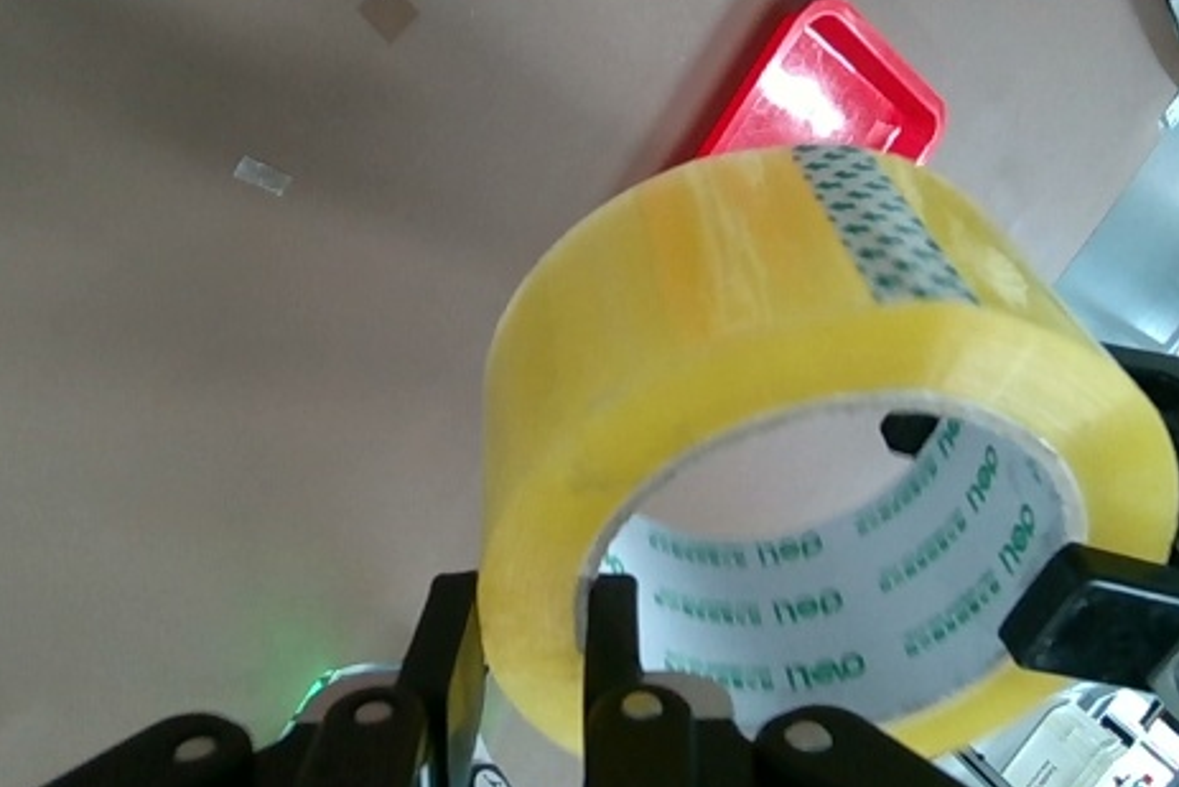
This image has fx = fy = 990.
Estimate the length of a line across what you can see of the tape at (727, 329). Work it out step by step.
Real size ≈ 9.7 cm
Edges: (486, 445), (1171, 454)
Size in pixels = √((1171 − 486)² + (454 − 445)²) = 685 px
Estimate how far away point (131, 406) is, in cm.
56.2
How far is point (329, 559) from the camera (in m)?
0.731
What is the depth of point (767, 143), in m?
0.776
